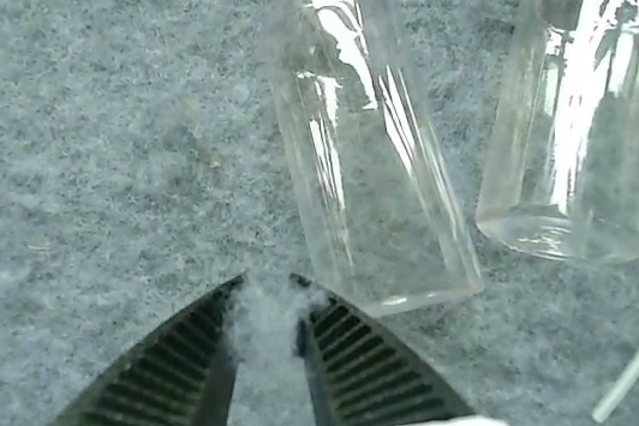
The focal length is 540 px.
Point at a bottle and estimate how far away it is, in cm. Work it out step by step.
Pixel: (382, 217)
Endpoints: (283, 141), (425, 103)
Span in pixels = √((425 − 283)² + (141 − 103)²) = 147 px
Physical span ≈ 4.8 cm
Distance from the camera = focal length × physical span ÷ span in pixels = 540 × 4.8 ÷ 147 = 17.6 cm
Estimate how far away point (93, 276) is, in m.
0.164
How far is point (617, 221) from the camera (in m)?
0.164
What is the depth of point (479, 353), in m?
0.159
